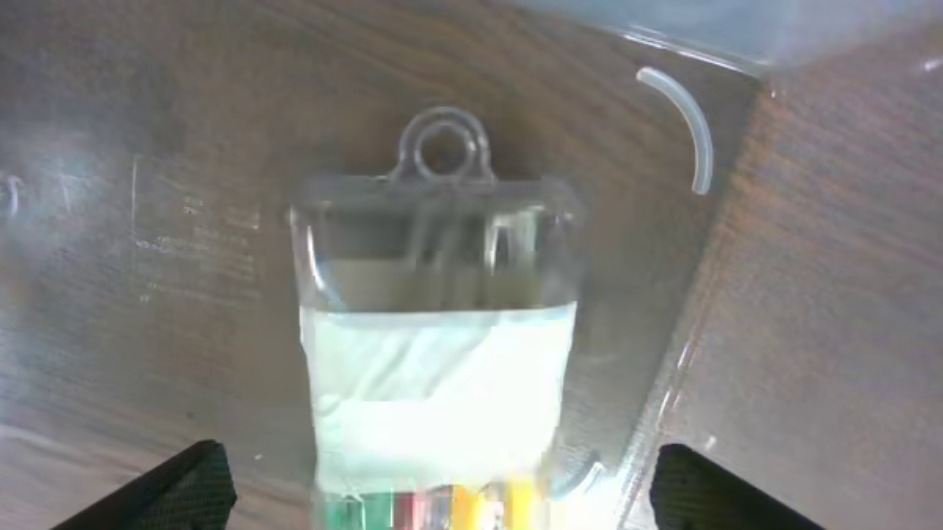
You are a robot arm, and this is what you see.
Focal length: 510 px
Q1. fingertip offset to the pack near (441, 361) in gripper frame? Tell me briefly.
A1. 0.001m right, 0.004m up and 0.030m forward in the hand's frame.

